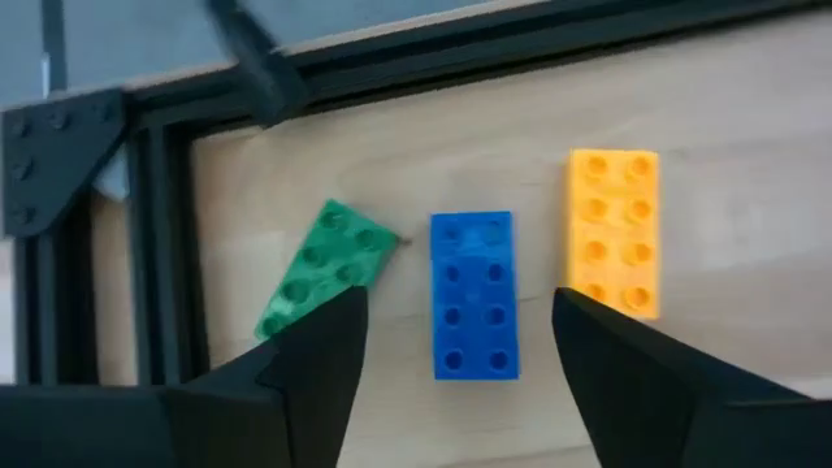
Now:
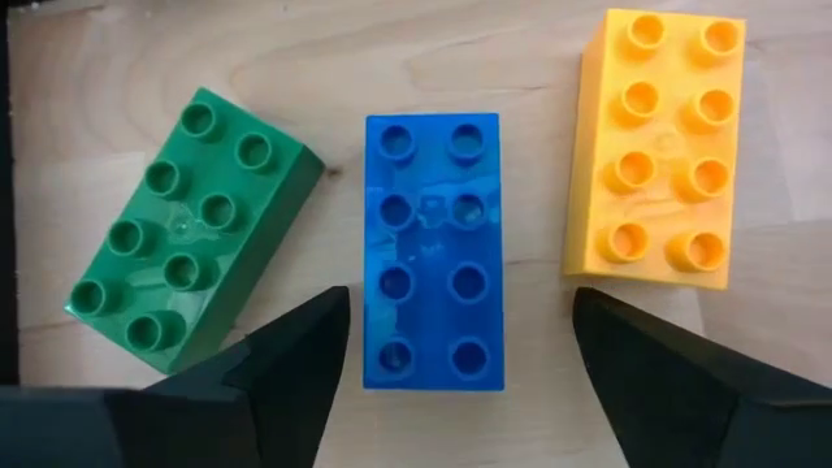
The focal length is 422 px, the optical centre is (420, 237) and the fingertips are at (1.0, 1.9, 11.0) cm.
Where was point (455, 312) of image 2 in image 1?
[489, 333]
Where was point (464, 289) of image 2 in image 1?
[494, 319]
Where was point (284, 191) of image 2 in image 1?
[381, 260]
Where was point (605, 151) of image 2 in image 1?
[578, 240]
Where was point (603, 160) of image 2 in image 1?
[577, 245]
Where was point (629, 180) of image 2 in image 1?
[593, 256]
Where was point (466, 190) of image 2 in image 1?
[494, 261]
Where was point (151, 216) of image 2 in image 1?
[305, 277]
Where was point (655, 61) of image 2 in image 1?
[603, 183]
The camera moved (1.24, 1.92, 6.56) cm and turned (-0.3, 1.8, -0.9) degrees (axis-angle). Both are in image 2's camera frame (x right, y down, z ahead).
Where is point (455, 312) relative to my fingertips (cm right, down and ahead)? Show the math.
In image 1: (489, 333)
Lens distortion: small
Without the rotation = (489, 333) rotated by (0.3, -1.8, 0.9) degrees = (474, 331)
Shift in x = 474 − 455 = 19 px
Pixels from centre = 474 − 420 = 54 px
Depth = (focal length × move right − pixels from centre × move ahead) / shift = (422 × 1.24 − 54 × 6.56) / 19 = (523.28 − 354.24) / 19 = 169.04 / 19 = 8.9 cm
Right of the camera = (x − centre x) × depth / focal length = (455 − 420) × 8.9 / 422 = 0.7 cm
Down from the camera = (y − centre y) × depth / focal length = (312 − 237) × 8.9 / 422 = 1.6 cm
Offset = (right, down, depth) − fingertips = (0.7, 1.6, 8.9) − (1.0, 1.9, 11.0) = (-0.3, -0.3, -2.1) cm
Between the fingers? maybe
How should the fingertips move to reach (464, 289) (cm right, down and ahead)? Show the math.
In image 1: (494, 319)
Lens distortion: small
Without the rotation = (494, 319) rotated by (0.3, -1.8, 0.9) degrees = (479, 317)
Shift in y = 317 − 289 = 28 px
Pixels from centre = 317 − 237 = 80 px
Depth = (focal length × move down − pixels from centre × move ahead) / shift = (422 × 1.92 − 80 × 6.56) / 28 = (810.24 − 524.8) / 28 = 285.44 / 28 = 10.2 cm
Right of the camera = (x − centre x) × depth / focal length = (464 − 420) × 10.2 / 422 = 1.1 cm
Down from the camera = (y − centre y) × depth / focal length = (289 − 237) × 10.2 / 422 = 1.3 cm
Offset = (right, down, depth) − fingertips = (1.1, 1.3, 10.2) − (1.0, 1.9, 11.0) = (0.1, -0.6, -0.8) cm
Between the fingers? yes
